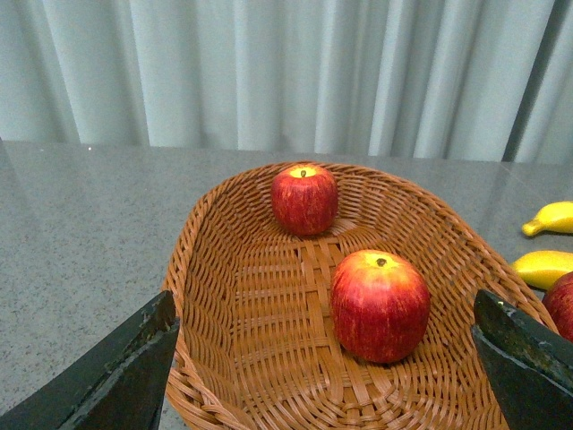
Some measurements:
You point straight at the apple basket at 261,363 after moving 3 cm to the left and 14 cm down.
The depth of the banana at 540,268 is 33 cm.
To be level with the apple basket, the gripper must still advance 8 cm.
I need to move sideways to line up with the banana at 540,268, and the move is 23 cm to the right.
